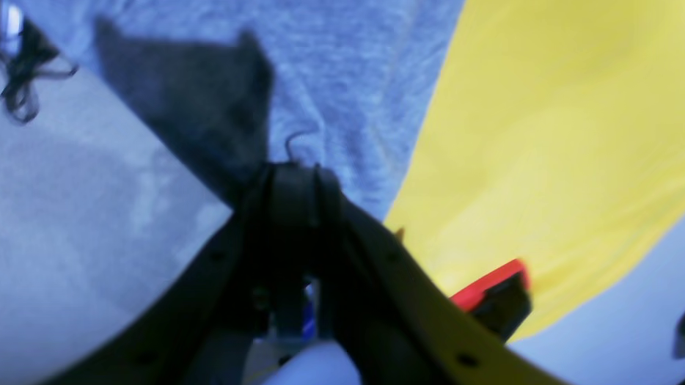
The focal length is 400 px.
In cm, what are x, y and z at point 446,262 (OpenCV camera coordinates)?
(6.2, 4.3, 25.1)

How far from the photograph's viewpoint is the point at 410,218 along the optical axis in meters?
0.22

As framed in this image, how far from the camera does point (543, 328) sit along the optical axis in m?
0.34

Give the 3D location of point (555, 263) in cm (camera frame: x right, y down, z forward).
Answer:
(14.4, 4.9, 28.9)

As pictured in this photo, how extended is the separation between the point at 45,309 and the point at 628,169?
1.097 ft

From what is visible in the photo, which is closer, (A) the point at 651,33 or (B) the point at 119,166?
(B) the point at 119,166

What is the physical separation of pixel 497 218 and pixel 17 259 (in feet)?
0.81

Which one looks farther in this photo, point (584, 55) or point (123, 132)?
point (584, 55)

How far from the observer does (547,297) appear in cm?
30.9

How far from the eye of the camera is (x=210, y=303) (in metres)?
0.07

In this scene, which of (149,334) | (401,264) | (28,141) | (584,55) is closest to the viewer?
(149,334)

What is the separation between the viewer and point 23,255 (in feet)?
0.52

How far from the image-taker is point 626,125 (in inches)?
9.53

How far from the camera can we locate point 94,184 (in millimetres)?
155

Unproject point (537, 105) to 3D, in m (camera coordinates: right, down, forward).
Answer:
(0.095, -0.042, 0.213)

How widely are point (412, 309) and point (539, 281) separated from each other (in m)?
0.26

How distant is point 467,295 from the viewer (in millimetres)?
254

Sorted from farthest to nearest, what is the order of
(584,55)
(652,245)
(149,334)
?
(652,245) → (584,55) → (149,334)

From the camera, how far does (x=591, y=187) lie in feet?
0.85

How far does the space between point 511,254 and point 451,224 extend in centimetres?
5.9

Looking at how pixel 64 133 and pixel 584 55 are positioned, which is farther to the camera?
pixel 584 55

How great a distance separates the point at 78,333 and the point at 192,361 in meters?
0.18

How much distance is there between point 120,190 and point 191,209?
3.1cm
